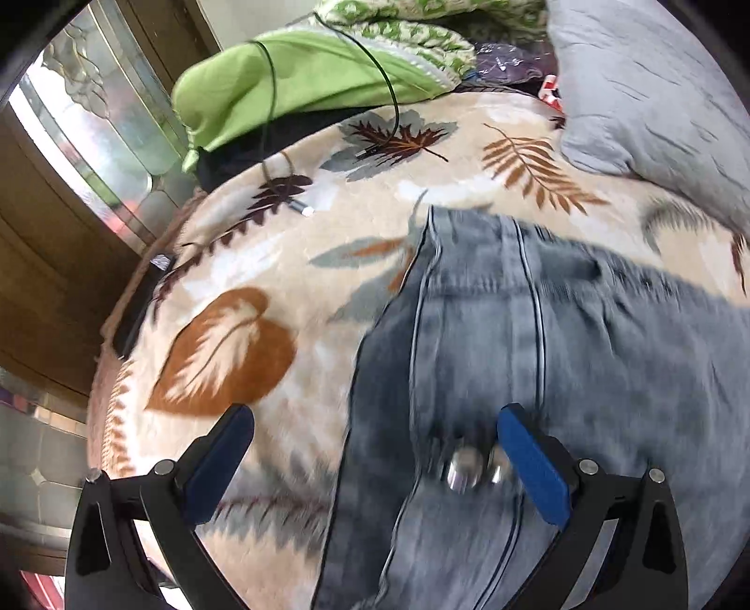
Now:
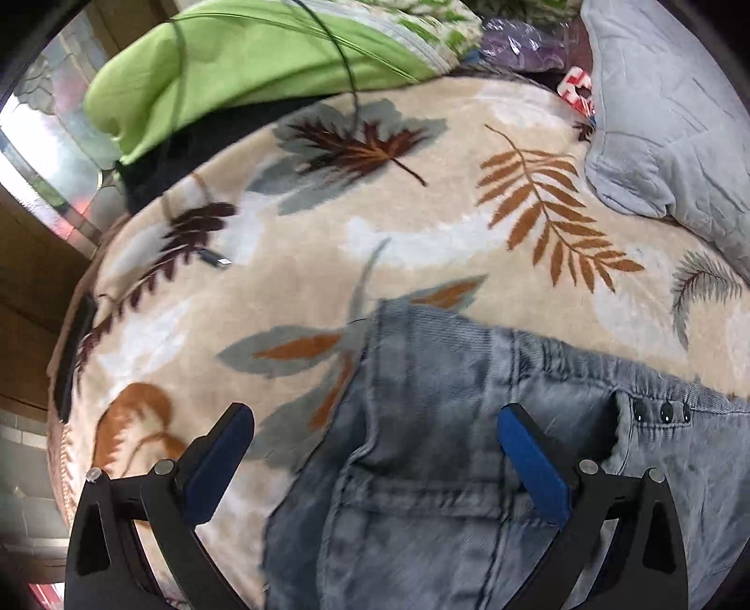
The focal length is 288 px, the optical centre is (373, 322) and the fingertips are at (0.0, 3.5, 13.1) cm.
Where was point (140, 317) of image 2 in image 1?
[232, 251]
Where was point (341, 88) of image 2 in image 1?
[381, 102]
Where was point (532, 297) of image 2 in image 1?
[525, 213]
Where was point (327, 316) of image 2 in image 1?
[393, 230]
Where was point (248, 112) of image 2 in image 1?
[312, 117]
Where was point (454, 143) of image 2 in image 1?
[464, 136]
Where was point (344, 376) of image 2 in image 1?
[409, 260]
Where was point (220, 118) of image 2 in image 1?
[292, 119]
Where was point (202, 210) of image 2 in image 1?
[286, 179]
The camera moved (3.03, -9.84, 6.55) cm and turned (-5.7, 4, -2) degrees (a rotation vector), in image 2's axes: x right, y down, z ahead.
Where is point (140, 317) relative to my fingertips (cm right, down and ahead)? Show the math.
Same point in image 1: (232, 251)
Lens distortion: too large to triangulate
Estimated depth ≈ 17.4 cm
Right of the camera ≈ -18.6 cm
Down from the camera ≈ -0.4 cm
Offset = (right, down, depth) - fingertips = (-18.6, -0.4, 17.4) - (0.0, 3.5, 13.1) = (-18.6, -3.9, 4.3) cm
Between the fingers? no
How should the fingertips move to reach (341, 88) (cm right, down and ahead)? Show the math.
Same point in image 1: (381, 102)
Lens distortion: too large to triangulate
Estimated depth ≈ 18.4 cm
Right of the camera ≈ -2.7 cm
Down from the camera ≈ -19.9 cm
Offset = (right, down, depth) - fingertips = (-2.7, -19.9, 18.4) - (0.0, 3.5, 13.1) = (-2.7, -23.4, 5.3) cm
Between the fingers? no
